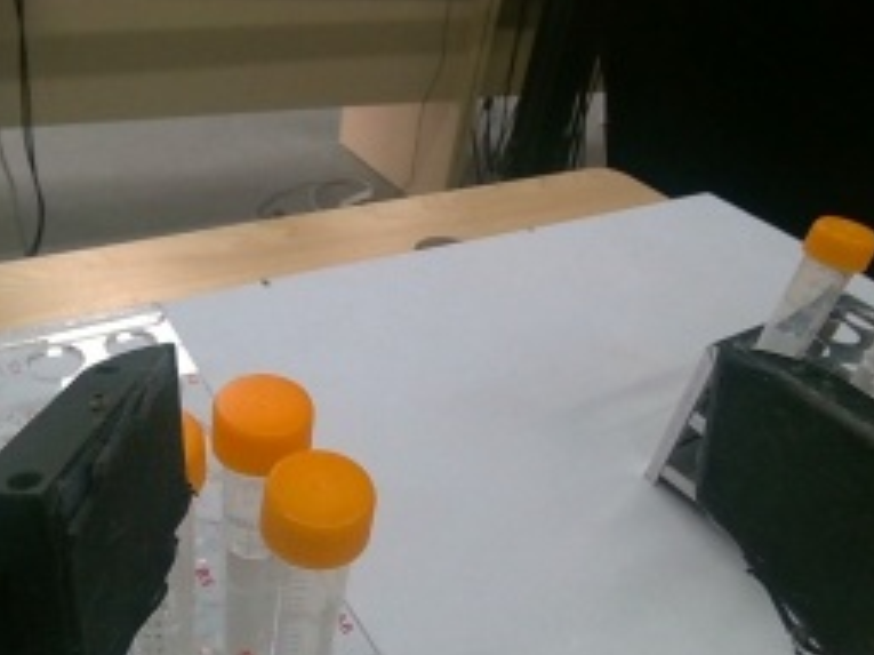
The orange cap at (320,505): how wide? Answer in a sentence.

To grasp the orange cap at (320,505), the gripper must open about 1.9 cm.

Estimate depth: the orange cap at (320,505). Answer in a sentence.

Measured from the camera, the orange cap at (320,505) is 13.4 cm away.

